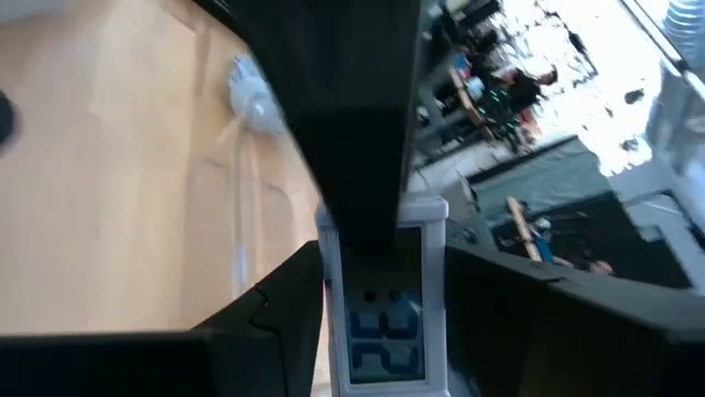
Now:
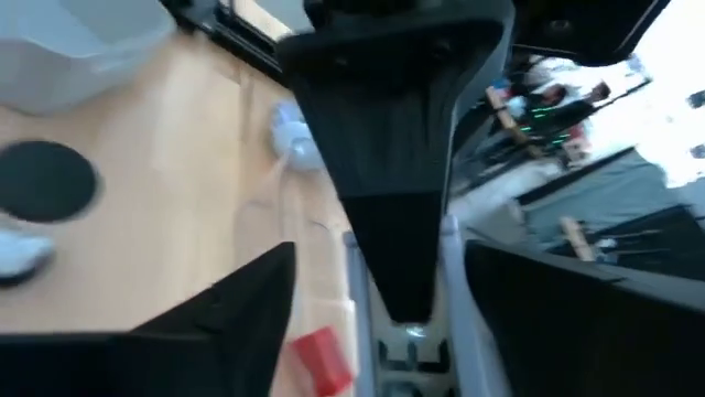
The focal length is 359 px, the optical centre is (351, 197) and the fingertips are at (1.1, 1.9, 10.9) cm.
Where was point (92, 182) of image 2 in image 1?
[10, 115]
